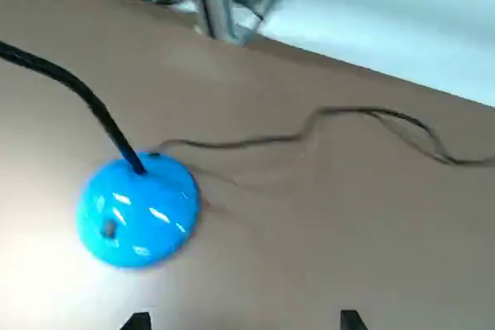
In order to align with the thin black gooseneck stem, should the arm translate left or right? It's left for the thin black gooseneck stem.
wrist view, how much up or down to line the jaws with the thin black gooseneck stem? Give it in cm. About 14.7cm up.
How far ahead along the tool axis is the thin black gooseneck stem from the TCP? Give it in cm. Still 8.5cm.
